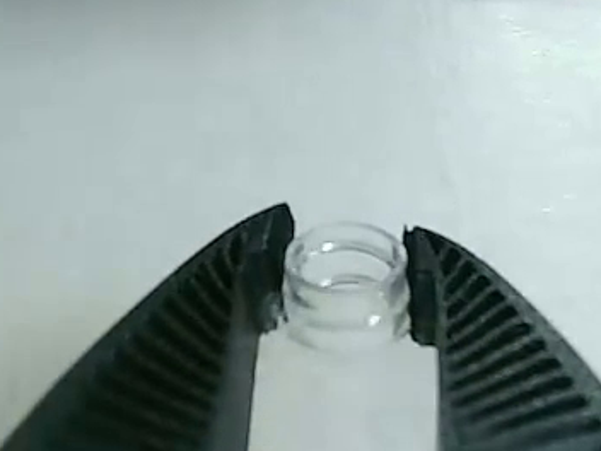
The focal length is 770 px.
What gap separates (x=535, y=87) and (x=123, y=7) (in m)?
0.179

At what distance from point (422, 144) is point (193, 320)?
191mm

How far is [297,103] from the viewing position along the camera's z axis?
0.299 m

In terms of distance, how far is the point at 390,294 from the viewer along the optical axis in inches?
5.07

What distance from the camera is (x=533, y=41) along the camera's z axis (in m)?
0.339

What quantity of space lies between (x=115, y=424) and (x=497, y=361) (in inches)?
1.91

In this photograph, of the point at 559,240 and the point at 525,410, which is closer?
the point at 525,410

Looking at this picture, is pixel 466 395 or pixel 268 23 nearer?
pixel 466 395

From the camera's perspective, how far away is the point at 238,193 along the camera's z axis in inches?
10.45

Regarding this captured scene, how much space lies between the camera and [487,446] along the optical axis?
8.9 centimetres

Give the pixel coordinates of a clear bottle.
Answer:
[344, 291]

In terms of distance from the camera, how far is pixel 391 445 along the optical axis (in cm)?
21.1

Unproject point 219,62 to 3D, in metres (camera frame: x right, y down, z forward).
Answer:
(-0.033, -0.066, 0.312)

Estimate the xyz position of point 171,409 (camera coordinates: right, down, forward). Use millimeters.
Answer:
(-15, 22, 98)

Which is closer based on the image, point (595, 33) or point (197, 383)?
point (197, 383)

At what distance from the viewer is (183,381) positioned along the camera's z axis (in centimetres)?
10.2

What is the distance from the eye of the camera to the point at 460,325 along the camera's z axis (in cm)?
11.0

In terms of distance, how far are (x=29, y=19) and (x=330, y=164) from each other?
14.3 cm
